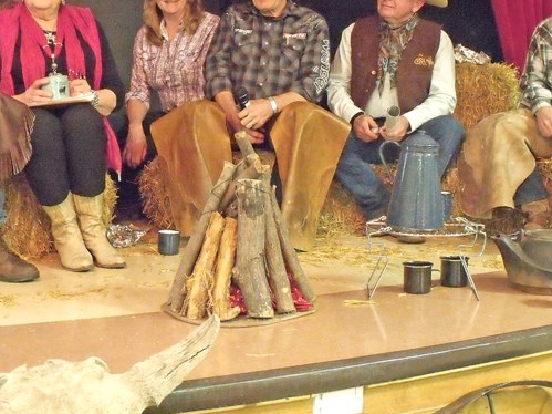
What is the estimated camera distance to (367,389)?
8.07 feet

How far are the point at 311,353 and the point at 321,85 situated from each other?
182 centimetres

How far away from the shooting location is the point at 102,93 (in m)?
3.56

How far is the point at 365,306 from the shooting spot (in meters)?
3.01

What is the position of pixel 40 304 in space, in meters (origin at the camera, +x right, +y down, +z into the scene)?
(-0.71, 0.30, 2.96)

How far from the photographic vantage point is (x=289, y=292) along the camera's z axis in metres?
2.83

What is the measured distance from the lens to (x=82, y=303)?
9.78ft

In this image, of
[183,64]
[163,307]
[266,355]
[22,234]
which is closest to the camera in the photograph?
[266,355]

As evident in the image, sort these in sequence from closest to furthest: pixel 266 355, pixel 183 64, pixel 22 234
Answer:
pixel 266 355
pixel 22 234
pixel 183 64

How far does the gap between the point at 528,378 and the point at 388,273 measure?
83 cm

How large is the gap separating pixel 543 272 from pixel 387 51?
139cm

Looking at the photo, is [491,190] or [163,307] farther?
[491,190]

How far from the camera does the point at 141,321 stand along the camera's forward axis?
279 centimetres

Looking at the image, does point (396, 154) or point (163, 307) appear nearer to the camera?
point (163, 307)

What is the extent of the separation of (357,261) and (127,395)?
1.72 m

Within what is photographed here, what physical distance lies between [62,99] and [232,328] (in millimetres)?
1129

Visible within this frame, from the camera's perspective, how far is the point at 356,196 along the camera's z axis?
13.4 ft

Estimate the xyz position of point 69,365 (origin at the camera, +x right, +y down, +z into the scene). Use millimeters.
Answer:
(-440, 337, 2087)

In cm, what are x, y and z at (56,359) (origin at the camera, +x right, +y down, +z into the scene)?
(-48, 34, 217)

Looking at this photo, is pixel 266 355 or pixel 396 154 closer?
pixel 266 355

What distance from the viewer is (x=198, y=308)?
109 inches

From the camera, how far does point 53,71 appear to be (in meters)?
3.47

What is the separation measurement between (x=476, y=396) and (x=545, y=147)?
1.64 m
